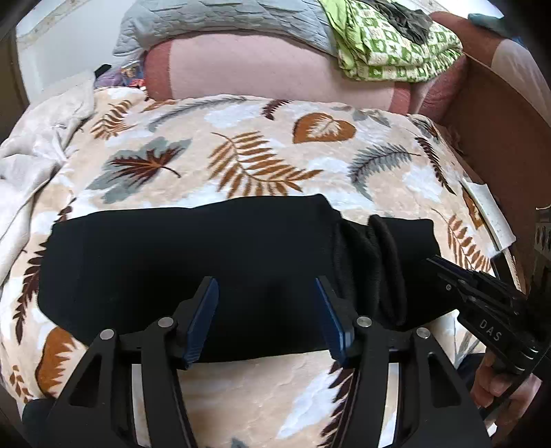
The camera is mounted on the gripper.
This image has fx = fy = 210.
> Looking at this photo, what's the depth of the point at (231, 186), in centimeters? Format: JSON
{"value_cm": 26.0}
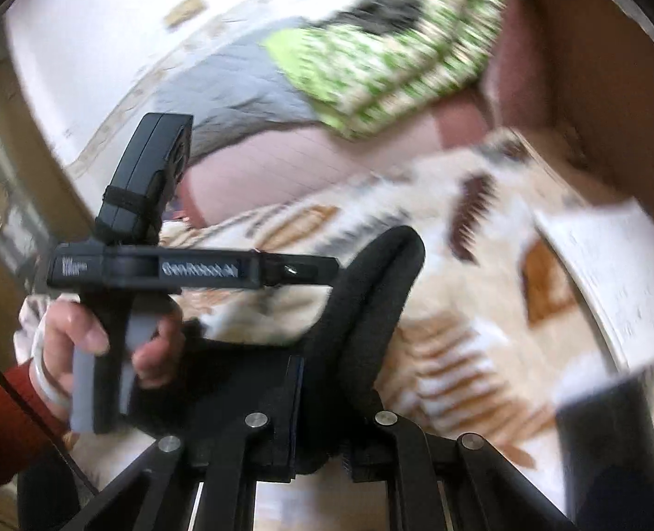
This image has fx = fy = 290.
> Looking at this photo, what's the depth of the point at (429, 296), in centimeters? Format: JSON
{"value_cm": 24.9}
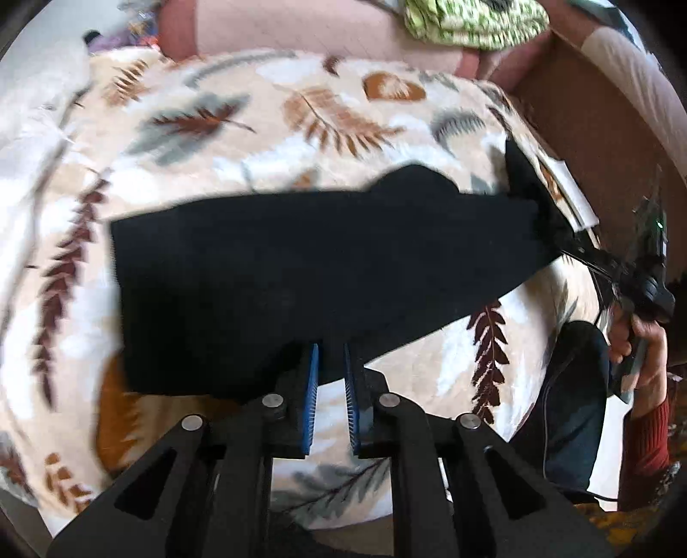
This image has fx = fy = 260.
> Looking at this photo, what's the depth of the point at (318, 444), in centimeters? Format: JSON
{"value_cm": 15.6}
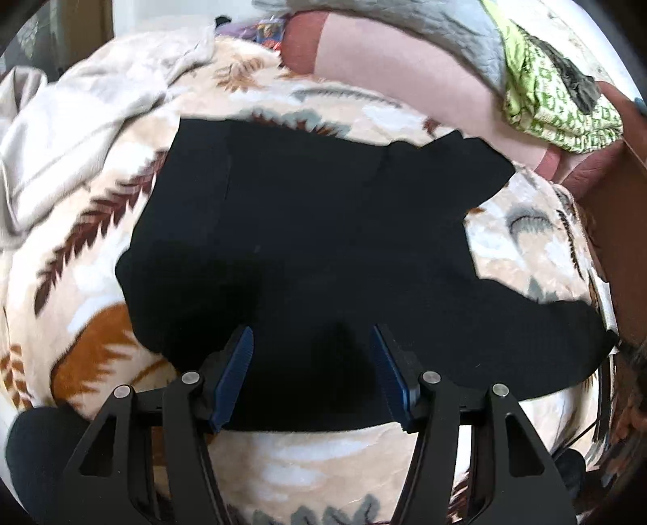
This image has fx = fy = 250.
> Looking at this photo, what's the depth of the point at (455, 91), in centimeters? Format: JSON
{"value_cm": 38.0}
